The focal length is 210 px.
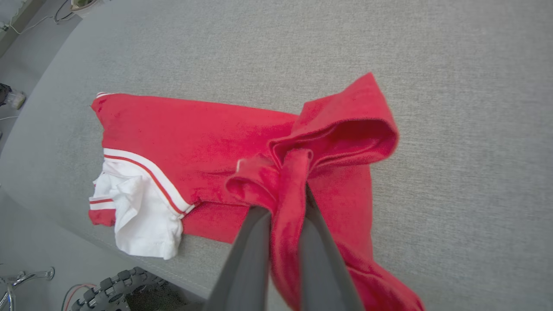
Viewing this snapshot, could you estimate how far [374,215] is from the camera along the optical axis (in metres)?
0.165

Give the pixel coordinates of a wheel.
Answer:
[121,284]

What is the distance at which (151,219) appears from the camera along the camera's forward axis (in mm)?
211

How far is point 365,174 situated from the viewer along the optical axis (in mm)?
163

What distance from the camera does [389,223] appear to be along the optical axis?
0.528ft

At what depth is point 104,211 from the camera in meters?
0.245

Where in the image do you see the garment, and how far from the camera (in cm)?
(207,138), 21.1 cm

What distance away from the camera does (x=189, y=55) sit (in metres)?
0.284

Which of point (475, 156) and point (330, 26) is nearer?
point (475, 156)

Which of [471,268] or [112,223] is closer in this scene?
[471,268]

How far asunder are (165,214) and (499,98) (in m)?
0.310

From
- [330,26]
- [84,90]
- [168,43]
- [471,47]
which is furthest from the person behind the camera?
[84,90]

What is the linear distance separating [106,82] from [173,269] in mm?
311

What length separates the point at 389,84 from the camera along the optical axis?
0.189 meters

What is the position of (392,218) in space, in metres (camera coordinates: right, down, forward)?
(0.090, 0.049, 0.161)

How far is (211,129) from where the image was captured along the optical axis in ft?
0.695

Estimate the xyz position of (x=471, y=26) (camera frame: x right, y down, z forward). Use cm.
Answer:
(18.1, -11.9, 18.6)

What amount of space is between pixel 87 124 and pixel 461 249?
0.472 meters

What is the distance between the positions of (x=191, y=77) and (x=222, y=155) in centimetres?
13.0
